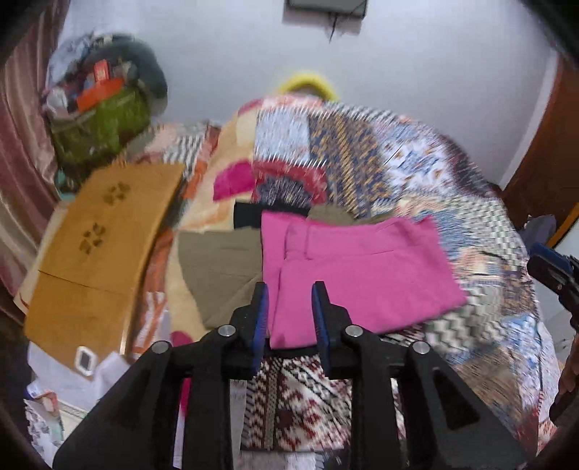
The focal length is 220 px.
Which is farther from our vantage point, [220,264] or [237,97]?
[237,97]

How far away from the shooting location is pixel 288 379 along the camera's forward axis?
0.228m

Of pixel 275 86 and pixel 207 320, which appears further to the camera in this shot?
pixel 275 86

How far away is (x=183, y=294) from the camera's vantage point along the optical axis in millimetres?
256

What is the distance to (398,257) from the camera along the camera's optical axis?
27.0cm

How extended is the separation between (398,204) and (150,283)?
0.484m

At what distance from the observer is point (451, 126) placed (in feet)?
3.812

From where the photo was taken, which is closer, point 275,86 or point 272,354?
point 272,354

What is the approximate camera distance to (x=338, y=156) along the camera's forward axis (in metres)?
0.462

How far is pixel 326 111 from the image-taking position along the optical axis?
504 millimetres

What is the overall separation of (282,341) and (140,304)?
0.256m

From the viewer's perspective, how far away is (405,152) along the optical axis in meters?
0.494

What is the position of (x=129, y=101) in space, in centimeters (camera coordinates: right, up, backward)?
(-87.7, 71.8, -81.2)

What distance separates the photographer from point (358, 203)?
0.436m

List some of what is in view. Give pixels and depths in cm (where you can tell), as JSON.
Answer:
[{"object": "pink pants", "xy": [358, 271], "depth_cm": 26.1}, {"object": "patchwork bedspread", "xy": [415, 174], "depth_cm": 44.4}, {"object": "black garment", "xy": [248, 215], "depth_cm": 34.7}, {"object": "green bag", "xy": [97, 127]}, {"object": "wooden lap table", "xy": [97, 253]}]

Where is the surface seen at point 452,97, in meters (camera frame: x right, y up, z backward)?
(1.081, 0.910, -0.979)

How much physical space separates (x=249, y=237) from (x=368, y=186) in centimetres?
28.4

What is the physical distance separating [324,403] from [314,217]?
0.265 m
